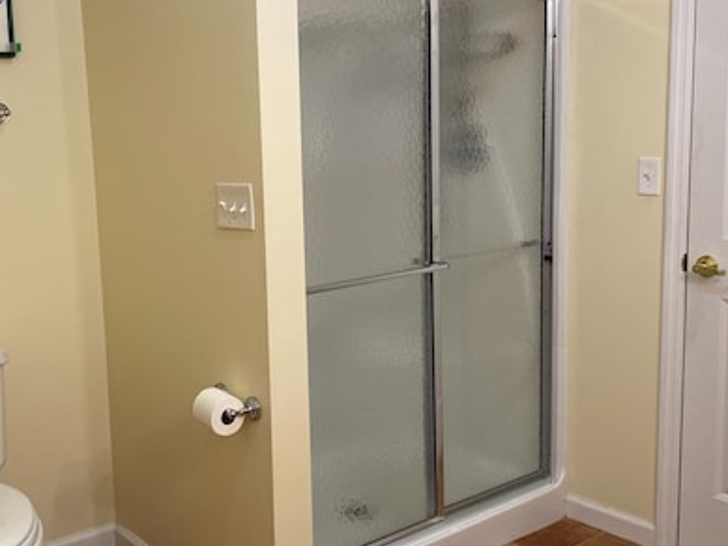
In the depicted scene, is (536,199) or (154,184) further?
(536,199)

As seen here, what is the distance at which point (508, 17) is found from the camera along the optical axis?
277 centimetres

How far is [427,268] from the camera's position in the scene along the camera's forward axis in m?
2.61

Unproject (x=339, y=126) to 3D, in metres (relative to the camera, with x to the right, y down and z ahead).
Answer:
(-0.07, -0.40, 2.37)

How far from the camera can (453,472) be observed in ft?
9.23

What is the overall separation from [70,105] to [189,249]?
679 mm

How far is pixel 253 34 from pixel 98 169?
892mm

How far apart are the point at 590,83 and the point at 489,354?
0.92 m

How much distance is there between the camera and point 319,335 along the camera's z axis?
2.42 metres

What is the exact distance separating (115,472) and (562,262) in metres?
1.61

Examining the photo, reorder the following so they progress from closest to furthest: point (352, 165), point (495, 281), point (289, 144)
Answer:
point (289, 144) → point (352, 165) → point (495, 281)

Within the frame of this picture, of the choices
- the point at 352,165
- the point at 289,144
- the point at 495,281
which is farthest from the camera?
the point at 495,281

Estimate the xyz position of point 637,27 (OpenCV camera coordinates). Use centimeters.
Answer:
(80, -73, 266)

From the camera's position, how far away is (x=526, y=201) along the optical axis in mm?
2923

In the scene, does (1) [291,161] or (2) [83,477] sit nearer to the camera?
(1) [291,161]

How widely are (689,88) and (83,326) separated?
1.93 meters

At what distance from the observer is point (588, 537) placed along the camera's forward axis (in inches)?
116

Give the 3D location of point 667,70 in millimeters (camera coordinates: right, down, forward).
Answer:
(870, -586, 2607)

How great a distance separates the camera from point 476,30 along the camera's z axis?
270 centimetres

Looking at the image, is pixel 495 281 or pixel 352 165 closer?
pixel 352 165

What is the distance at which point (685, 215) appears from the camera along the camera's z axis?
2639 millimetres

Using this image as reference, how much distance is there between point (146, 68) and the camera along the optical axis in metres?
2.33

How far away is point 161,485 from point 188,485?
0.51 ft
